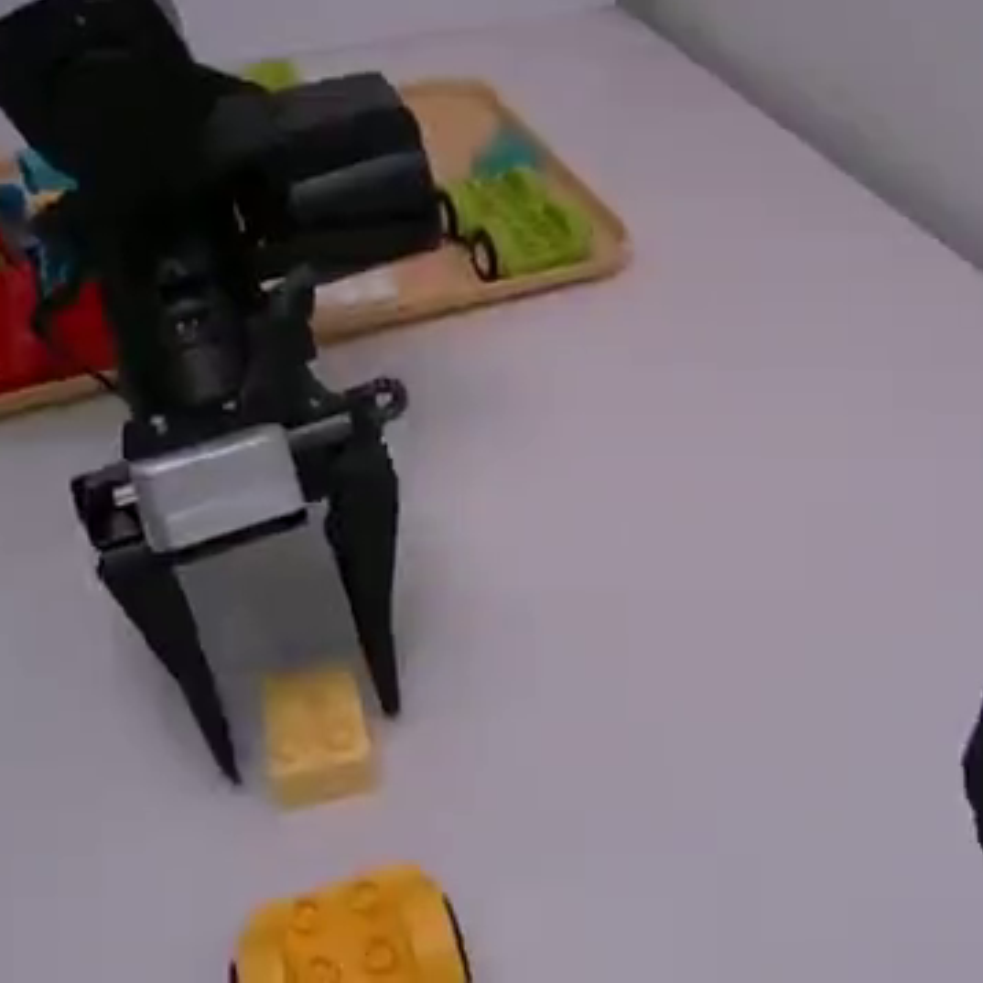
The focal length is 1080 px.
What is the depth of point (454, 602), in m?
0.404
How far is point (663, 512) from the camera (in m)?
0.438
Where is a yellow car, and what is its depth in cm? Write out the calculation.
Location: (383, 929)
Endpoints: (248, 925), (457, 925)
Size in pixels = 457 - 248 = 209 px
Actual size ≈ 5.7 cm
Distance = focal length * actual size / size in pixels = 1080 * 5.7 / 209 = 29.5 cm
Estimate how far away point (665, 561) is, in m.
0.417
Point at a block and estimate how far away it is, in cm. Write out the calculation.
Location: (317, 726)
Endpoints: (306, 670), (326, 801)
Size in pixels = sqrt((326 - 306)^2 + (801 - 670)^2) = 133 px
Actual size ≈ 4.1 cm
Distance = focal length * actual size / size in pixels = 1080 * 4.1 / 133 = 33.3 cm
